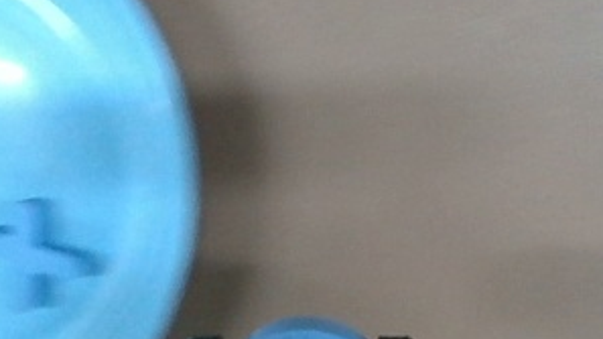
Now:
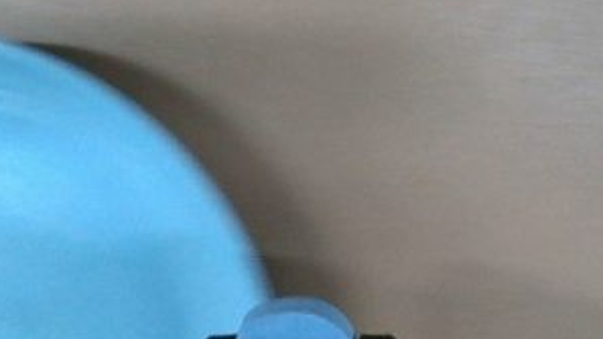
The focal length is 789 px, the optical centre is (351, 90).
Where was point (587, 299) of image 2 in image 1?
[446, 13]
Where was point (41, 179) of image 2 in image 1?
out of view
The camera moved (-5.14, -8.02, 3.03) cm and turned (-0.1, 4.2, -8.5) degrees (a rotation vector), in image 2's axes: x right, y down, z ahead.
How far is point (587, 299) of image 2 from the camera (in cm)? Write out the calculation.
Same point in image 1: (446, 13)
Lens distortion: small
Without the rotation = (446, 13) rotated by (0.1, -4.2, 8.5) degrees = (398, 23)
Parallax in y = 23 - 299 = -276 px
Pixels from centre = 23 - 90 = -67 px
Depth = (focal length · move down - pixels from centre · move ahead) / parallax = (789 · (-8.02) - (-67) · 3.03) / (-276) = (-6327.78 - (-203.01)) / (-276) = -6124.77 / (-276) = 22.2 cm
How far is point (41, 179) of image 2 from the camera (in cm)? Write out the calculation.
Same point in image 1: out of view, so can't triangulate
Depth ≈ 21.8 cm
